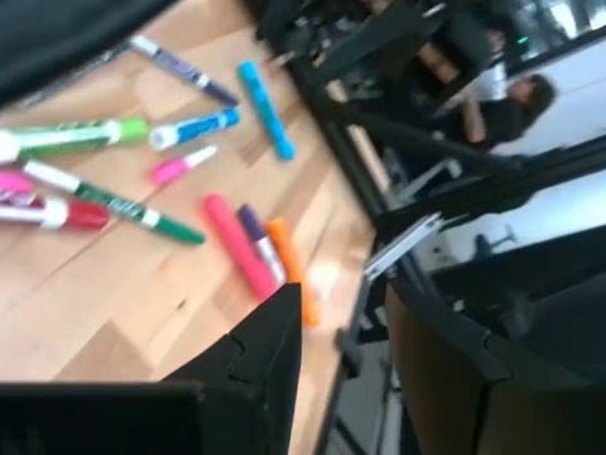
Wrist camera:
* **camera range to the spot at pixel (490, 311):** 27.7 inches
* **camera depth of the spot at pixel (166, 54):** 14.6 inches
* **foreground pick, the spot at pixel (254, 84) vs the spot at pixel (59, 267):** The spot at pixel (59, 267)
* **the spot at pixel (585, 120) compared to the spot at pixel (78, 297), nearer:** The spot at pixel (78, 297)
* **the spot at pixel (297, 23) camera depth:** 22.8 inches
